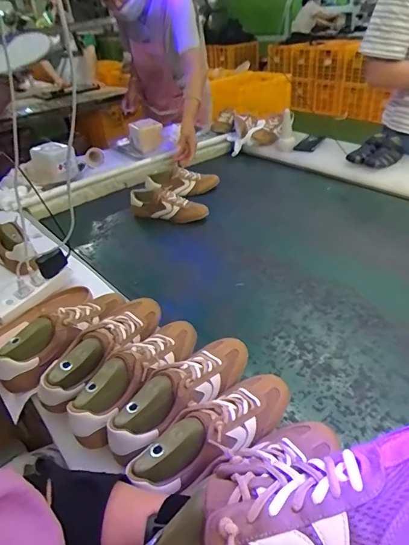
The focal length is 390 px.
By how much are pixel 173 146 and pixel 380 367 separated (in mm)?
1106

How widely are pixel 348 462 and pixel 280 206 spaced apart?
112.1cm

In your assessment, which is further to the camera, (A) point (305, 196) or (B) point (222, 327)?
(A) point (305, 196)

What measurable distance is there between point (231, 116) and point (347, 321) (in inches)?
47.54

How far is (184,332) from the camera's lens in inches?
25.81

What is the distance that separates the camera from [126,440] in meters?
0.476

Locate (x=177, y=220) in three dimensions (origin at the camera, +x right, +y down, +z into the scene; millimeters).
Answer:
(-82, -155, 1170)

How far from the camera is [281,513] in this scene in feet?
0.731

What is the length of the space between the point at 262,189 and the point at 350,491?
1269 mm

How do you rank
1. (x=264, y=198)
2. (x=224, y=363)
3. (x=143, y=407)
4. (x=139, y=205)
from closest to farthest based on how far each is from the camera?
1. (x=143, y=407)
2. (x=224, y=363)
3. (x=139, y=205)
4. (x=264, y=198)

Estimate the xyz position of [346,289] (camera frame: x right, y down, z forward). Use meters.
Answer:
(0.310, 0.038, 0.852)

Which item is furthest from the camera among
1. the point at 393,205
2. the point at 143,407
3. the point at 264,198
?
the point at 264,198

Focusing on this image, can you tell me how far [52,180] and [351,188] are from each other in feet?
3.224

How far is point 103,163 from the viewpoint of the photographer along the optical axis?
4.884 feet

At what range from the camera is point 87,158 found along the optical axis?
4.980ft

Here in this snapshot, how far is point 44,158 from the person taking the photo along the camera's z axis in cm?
137.9

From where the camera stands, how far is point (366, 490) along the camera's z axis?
217 mm

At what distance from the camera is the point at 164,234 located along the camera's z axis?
1.113m

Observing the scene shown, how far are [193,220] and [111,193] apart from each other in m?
0.421

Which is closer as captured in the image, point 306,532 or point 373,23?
point 306,532

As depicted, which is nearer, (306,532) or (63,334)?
(306,532)

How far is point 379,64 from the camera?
1201 millimetres

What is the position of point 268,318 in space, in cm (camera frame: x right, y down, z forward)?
(13.1, 9.4, 79.4)
